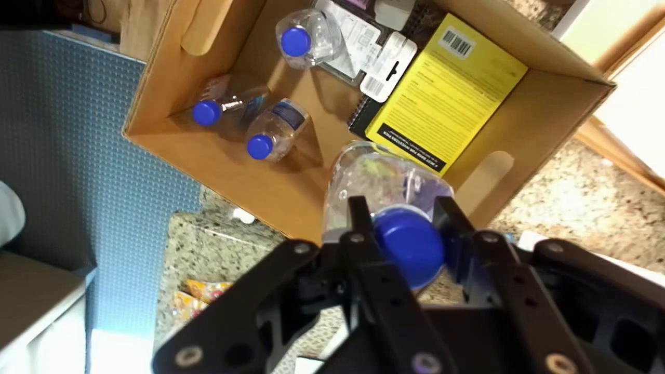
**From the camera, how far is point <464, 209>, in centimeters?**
45.1

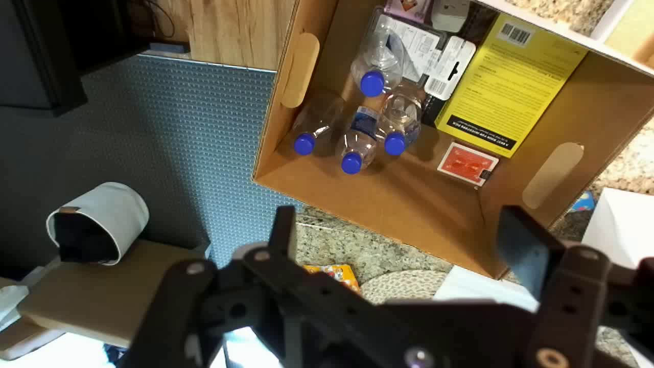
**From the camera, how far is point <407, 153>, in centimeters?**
72.9

